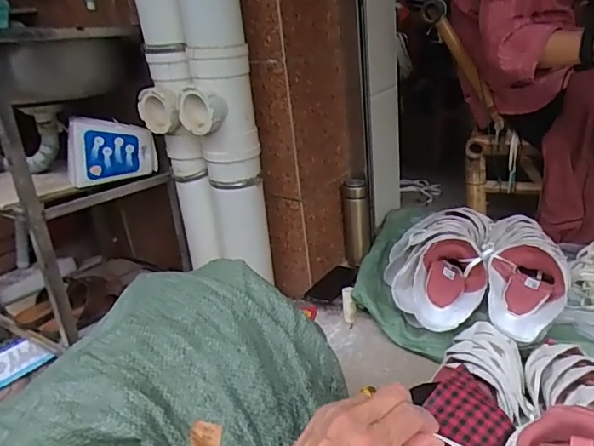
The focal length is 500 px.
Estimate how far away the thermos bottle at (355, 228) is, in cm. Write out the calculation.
Endpoints: (352, 178), (358, 265)
True span ≈ 23.1 cm
Span in pixels = √((358 - 352)² + (265 - 178)²) = 87 px
Distance from the camera = focal length · true span / span in pixels = 500 · 23.1 / 87 = 132.8 cm
